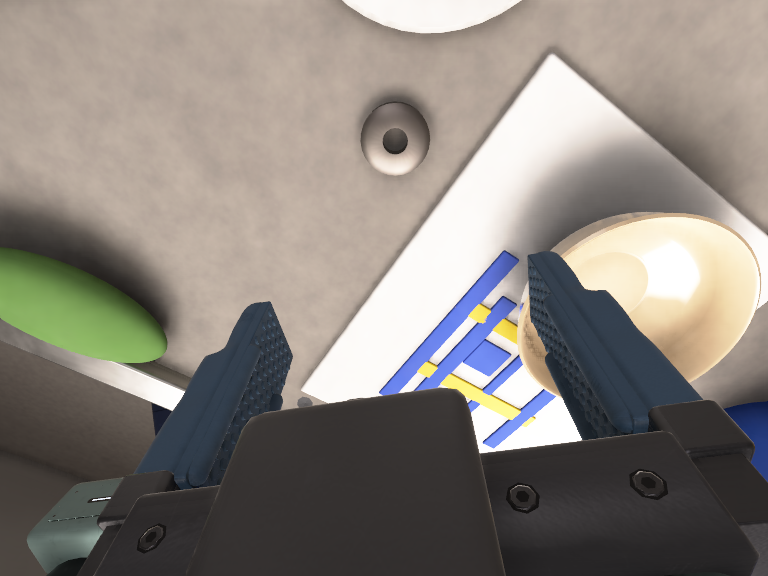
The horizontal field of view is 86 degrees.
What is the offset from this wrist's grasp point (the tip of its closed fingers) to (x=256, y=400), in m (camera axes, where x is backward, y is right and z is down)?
(0.027, -0.047, 0.027)

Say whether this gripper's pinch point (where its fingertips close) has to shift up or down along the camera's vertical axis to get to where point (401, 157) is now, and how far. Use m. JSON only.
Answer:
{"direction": "up", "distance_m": 0.091}

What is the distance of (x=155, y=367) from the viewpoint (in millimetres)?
364

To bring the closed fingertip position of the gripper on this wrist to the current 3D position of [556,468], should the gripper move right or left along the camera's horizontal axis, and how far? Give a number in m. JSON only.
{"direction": "right", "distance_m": 0.020}

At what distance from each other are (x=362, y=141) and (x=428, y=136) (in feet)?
0.136

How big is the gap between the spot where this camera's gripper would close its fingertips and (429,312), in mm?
174

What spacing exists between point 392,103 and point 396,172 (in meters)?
0.041

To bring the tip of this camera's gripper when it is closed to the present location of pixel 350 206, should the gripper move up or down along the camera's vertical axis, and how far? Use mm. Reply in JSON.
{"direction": "up", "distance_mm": 65}

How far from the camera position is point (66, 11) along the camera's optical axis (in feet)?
0.774

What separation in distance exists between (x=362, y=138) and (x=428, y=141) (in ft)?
0.136

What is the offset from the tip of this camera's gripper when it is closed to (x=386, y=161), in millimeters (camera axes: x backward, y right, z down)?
(-108, -5, -89)

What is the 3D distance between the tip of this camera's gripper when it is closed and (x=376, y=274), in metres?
0.162

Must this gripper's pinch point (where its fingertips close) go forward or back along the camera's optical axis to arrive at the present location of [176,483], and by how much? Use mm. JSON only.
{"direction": "back", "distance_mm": 65}

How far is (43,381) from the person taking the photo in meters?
1.408

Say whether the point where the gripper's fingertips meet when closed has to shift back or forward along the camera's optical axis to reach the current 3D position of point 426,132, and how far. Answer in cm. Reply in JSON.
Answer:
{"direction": "forward", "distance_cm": 9.9}

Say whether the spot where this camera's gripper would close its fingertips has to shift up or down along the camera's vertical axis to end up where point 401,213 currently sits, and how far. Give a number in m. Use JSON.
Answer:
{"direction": "up", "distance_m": 0.061}

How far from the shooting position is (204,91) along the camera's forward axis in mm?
256

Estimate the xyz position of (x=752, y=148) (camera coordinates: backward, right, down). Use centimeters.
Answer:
(-26.7, 23.8, -9.0)

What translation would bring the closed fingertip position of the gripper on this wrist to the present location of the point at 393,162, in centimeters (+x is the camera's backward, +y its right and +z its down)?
(-10.8, 0.0, -8.9)

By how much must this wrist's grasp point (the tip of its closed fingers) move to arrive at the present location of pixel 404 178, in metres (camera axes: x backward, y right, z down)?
(-0.123, 0.007, -0.082)
